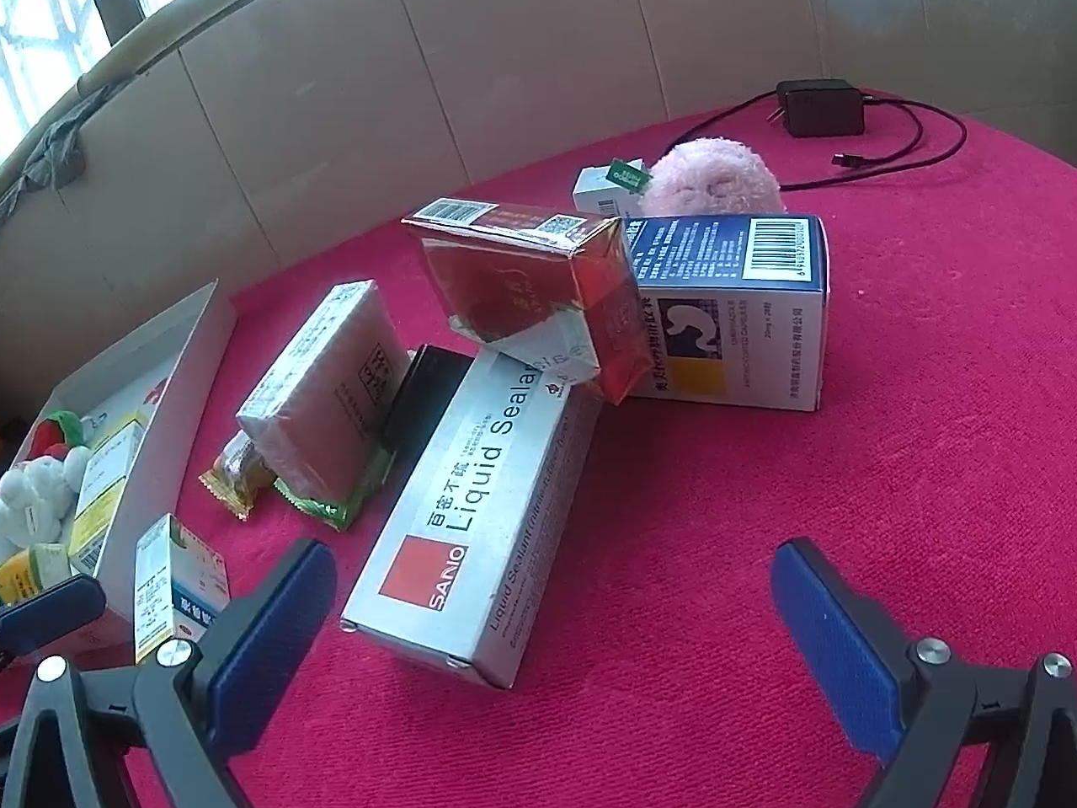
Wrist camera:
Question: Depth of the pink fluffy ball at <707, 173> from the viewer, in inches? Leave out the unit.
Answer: 7

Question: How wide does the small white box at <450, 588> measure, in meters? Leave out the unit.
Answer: 0.05

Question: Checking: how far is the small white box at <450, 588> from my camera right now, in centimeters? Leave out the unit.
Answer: 13

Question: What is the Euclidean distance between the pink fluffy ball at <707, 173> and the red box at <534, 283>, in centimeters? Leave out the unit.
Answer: 9

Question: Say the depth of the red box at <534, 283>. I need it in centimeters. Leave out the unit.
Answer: 14

